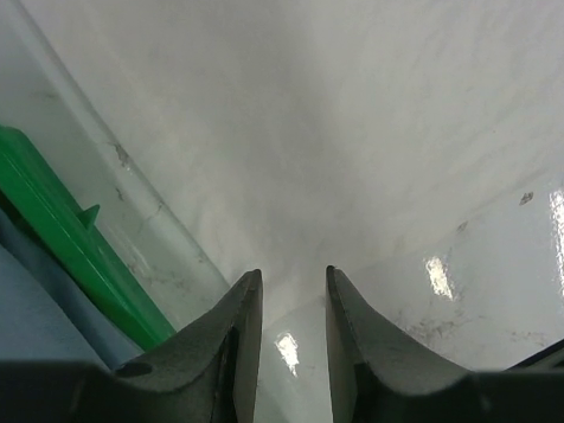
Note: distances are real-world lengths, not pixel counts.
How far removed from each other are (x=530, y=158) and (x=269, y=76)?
17.0cm

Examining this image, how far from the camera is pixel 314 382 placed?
0.312m

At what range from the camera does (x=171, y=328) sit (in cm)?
25.5

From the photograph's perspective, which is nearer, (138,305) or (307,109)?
(138,305)

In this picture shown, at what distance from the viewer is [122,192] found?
0.236 meters

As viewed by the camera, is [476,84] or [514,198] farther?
[514,198]

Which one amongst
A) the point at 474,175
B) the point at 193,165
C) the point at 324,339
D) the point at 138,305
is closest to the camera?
the point at 138,305

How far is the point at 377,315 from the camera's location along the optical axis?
9.9 cm

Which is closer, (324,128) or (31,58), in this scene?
(31,58)

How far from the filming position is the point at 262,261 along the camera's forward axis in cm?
26.7

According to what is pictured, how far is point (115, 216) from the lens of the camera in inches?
9.42

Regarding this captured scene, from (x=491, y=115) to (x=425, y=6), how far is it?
0.244 ft

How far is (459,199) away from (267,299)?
0.131 m

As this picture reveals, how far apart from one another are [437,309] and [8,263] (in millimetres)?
255

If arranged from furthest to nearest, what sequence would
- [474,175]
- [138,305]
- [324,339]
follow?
1. [324,339]
2. [474,175]
3. [138,305]

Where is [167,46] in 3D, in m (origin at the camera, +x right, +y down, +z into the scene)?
(-0.052, -0.075, 0.214)

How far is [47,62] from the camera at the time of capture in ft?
0.678

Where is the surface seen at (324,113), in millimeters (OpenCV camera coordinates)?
(22, -51, 242)

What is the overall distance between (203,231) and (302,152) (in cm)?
6.8

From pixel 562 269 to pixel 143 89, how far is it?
0.986 ft

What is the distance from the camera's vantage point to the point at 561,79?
0.864 ft

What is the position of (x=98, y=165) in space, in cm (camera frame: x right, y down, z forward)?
(-8.9, -2.2, 22.8)

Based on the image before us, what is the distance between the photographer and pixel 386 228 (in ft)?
0.909
